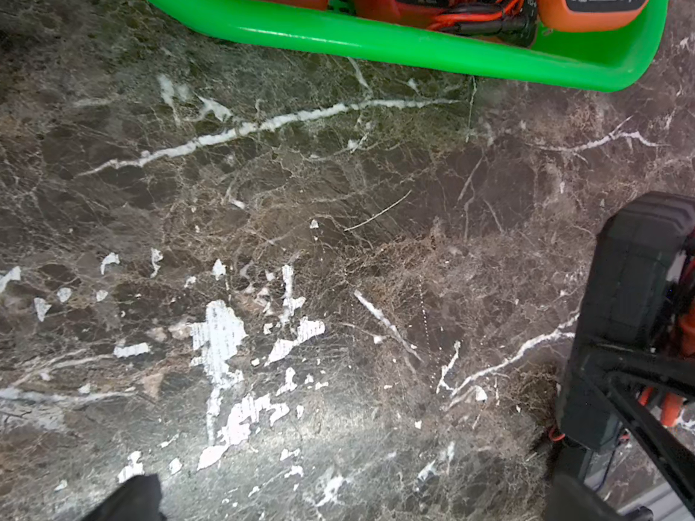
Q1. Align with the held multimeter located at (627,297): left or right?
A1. It's right for the held multimeter located at (627,297).

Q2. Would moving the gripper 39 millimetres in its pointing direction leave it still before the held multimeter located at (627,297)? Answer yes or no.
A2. yes

